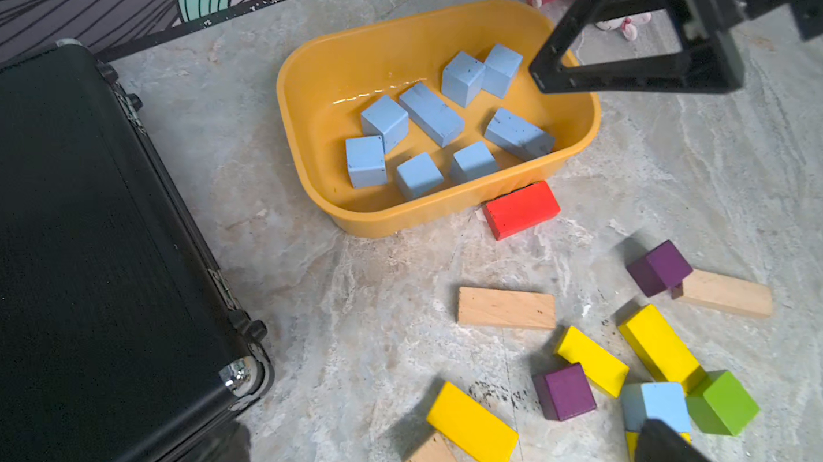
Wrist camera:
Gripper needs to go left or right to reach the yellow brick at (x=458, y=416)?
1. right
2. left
1.

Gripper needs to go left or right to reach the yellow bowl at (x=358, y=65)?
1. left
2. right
1.

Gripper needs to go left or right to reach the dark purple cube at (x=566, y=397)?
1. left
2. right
2.

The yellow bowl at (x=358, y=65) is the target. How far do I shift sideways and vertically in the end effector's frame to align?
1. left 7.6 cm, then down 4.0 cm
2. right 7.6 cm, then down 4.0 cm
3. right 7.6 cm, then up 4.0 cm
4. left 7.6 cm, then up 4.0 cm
4.

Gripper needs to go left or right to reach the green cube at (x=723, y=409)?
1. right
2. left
1.

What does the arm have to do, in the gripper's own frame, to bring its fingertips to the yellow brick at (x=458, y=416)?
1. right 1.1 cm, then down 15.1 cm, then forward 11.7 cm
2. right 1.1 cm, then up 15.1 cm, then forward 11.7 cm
1.

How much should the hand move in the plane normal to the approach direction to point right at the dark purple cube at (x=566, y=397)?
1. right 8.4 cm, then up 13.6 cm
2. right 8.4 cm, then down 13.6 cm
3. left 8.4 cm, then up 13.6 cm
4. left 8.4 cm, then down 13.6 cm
2.

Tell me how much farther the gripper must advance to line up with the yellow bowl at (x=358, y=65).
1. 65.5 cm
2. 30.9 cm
2.

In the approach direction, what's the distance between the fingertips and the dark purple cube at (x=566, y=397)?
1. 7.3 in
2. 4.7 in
2.

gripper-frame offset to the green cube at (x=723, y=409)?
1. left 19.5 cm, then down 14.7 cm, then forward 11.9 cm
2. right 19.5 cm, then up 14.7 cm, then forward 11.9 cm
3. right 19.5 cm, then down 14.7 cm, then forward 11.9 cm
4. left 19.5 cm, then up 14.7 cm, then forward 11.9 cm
3.

